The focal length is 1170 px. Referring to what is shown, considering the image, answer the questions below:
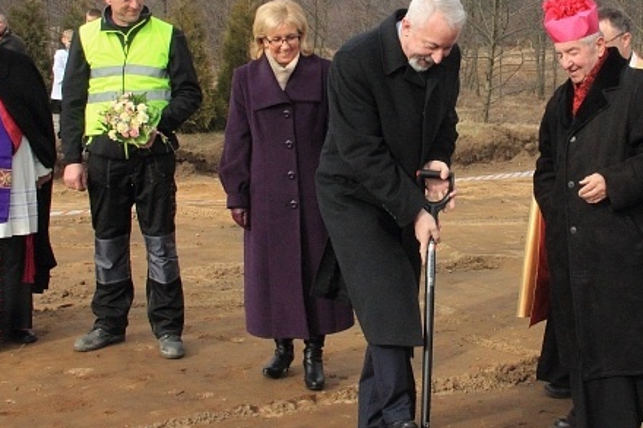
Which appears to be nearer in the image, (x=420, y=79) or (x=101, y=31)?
(x=420, y=79)

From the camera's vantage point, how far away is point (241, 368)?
21.2 ft

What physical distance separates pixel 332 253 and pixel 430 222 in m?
0.63

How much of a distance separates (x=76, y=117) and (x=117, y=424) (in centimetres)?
182

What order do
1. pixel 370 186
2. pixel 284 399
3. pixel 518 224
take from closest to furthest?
pixel 370 186 → pixel 284 399 → pixel 518 224

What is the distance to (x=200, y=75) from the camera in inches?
821

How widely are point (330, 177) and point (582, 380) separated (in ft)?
4.48

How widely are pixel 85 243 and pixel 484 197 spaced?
5836 mm

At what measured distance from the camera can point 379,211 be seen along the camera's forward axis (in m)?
4.76

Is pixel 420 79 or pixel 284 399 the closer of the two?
pixel 420 79

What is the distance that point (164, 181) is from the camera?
6.44m

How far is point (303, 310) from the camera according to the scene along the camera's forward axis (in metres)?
5.88

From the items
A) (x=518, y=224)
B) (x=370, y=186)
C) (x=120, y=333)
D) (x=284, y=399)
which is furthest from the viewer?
(x=518, y=224)

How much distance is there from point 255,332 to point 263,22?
1569mm

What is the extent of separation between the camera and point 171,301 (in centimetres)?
665

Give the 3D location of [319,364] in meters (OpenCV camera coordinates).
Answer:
(-0.01, 0.77, 6.04)

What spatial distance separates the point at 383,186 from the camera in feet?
14.9

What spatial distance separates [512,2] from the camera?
23.6 m

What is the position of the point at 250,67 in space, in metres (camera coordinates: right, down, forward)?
(-0.36, -0.74, 5.98)

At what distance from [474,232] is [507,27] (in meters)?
13.2

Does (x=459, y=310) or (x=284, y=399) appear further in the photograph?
(x=459, y=310)

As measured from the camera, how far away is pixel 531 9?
25125 millimetres

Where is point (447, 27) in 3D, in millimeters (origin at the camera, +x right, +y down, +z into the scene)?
(472, -698, 4373)
